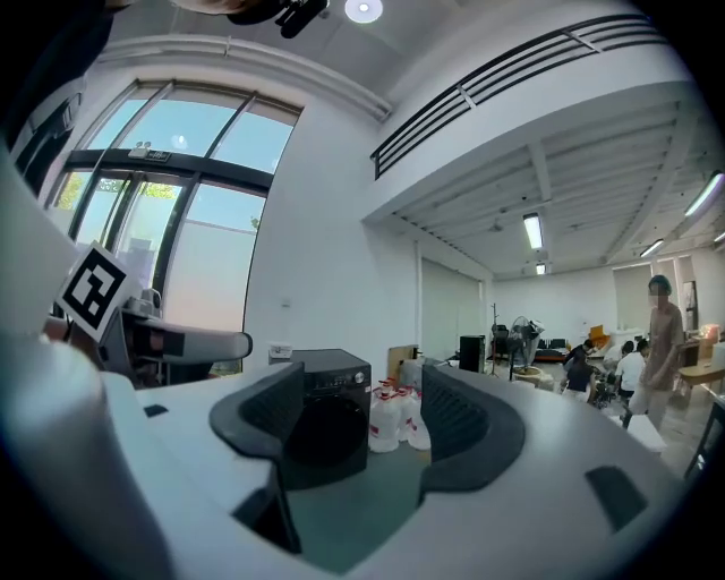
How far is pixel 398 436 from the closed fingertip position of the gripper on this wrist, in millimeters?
1636

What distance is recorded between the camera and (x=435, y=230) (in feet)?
9.311

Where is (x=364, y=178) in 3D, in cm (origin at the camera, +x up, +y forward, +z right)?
(157.6, 231.9, 2.6)

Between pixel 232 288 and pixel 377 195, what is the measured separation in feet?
6.323

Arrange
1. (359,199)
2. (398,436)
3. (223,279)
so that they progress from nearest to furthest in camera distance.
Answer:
1. (398,436)
2. (223,279)
3. (359,199)

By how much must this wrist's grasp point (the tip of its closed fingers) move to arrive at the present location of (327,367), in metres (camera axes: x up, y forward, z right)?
(-0.419, 0.789, -0.187)

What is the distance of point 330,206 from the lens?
1.943 m

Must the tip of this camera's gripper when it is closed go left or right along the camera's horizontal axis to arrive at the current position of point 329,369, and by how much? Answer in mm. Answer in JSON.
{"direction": "left", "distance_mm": 175}

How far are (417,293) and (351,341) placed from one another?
136.5 centimetres

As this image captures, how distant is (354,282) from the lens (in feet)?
6.651

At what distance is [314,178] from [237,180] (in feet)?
3.027

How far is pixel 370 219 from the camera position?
216.9 cm

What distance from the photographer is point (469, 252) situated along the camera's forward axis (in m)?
3.590

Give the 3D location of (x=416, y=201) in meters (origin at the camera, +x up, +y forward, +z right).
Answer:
(1.105, 2.096, 0.718)

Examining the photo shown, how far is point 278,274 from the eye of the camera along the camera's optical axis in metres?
1.540

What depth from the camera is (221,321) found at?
1.389 meters

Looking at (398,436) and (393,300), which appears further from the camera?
(393,300)

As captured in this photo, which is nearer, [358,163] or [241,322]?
[241,322]

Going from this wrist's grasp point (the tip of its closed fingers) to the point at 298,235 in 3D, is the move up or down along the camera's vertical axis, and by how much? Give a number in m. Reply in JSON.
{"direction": "up", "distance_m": 0.565}

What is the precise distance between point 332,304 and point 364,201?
1431 mm

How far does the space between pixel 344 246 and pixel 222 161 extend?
185.7 cm

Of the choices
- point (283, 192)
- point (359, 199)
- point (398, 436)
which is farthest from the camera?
point (359, 199)

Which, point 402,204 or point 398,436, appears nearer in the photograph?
point 398,436

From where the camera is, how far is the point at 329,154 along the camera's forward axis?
201.4 centimetres

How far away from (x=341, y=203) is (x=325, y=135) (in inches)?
47.02

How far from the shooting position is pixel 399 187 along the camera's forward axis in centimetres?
163.1

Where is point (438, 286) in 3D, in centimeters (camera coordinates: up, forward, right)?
(-4.7, 340.5, 160.4)
